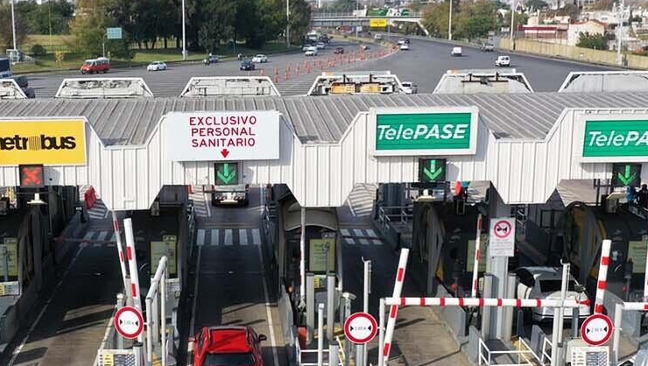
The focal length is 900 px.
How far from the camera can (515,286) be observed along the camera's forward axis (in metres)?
25.6

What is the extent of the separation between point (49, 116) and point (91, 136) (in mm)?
5605

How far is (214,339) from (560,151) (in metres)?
10.2

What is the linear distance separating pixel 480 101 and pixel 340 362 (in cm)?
1540

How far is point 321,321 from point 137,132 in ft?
31.0

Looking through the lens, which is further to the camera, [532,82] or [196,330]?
[532,82]

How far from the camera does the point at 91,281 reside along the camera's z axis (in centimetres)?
3262

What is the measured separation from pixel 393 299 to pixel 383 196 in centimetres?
2754

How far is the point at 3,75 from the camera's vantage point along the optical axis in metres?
67.2

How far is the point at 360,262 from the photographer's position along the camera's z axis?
36.1m

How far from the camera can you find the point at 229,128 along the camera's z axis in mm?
22741

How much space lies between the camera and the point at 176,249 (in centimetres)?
2773

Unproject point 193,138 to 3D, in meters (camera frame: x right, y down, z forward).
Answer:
(-3.29, -1.11, 22.66)

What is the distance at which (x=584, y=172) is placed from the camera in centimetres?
2434

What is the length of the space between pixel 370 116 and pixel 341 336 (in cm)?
625

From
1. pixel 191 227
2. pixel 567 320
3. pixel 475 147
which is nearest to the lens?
pixel 475 147

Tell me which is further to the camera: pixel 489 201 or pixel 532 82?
pixel 532 82

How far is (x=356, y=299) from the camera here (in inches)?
1214

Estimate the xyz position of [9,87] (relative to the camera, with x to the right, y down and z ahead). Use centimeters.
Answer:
(-1284, -394, 3624)

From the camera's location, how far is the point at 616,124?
2368 centimetres

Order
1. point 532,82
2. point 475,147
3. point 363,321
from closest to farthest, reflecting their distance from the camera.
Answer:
point 363,321, point 475,147, point 532,82

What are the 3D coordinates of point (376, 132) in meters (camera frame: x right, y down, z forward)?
(1.29, -1.26, 23.36)

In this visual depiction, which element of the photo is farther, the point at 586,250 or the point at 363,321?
the point at 586,250
